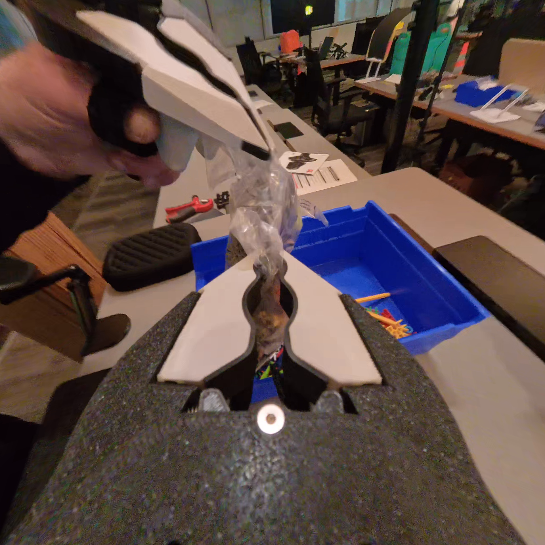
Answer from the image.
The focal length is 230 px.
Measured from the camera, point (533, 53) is 117 cm away.
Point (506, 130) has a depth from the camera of 128 cm.
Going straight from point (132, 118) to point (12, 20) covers 440 cm.
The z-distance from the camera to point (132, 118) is 12 cm.
